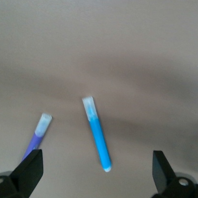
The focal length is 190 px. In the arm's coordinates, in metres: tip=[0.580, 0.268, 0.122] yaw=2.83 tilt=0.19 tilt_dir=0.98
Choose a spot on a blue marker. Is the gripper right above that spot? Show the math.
Blue marker: pixel (98, 134)
Where the gripper would land: (108, 101)
Error right in the picture ~ -0.017 m
Error up in the picture ~ -0.053 m
Picture right, in the arm's axes = (cos(yaw), sin(yaw)) = (cos(2.83), sin(2.83)) = (-0.952, 0.307)
Picture up, in the arm's axes = (-sin(yaw), cos(yaw)) = (-0.307, -0.952)
Move = error right * picture right + error up * picture up = -0.017 * (-0.952, 0.307) + (-0.053) * (-0.307, -0.952) = (0.032, 0.045) m
Target = tip + move = (0.580, 0.268) + (0.032, 0.045) = (0.612, 0.313) m
Distance to move = sqrt(0.032**2 + 0.045**2) = 0.055 m
Lined up (within 0.02 m)? 0.055 >= 0.02, so no
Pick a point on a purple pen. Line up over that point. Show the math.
Purple pen: pixel (36, 139)
Where the gripper would land: (108, 101)
Error right in the picture ~ -0.117 m
Error up in the picture ~ -0.063 m
Picture right, in the arm's axes = (cos(yaw), sin(yaw)) = (cos(2.83), sin(2.83)) = (-0.952, 0.307)
Picture up, in the arm's axes = (-sin(yaw), cos(yaw)) = (-0.307, -0.952)
Move = error right * picture right + error up * picture up = -0.117 * (-0.952, 0.307) + (-0.063) * (-0.307, -0.952) = (0.131, 0.024) m
Target = tip + move = (0.580, 0.268) + (0.131, 0.024) = (0.711, 0.292) m
Distance to move = sqrt(0.131**2 + 0.024**2) = 0.133 m
Lined up before moving (within 0.02 m)? 0.133 >= 0.02, so no
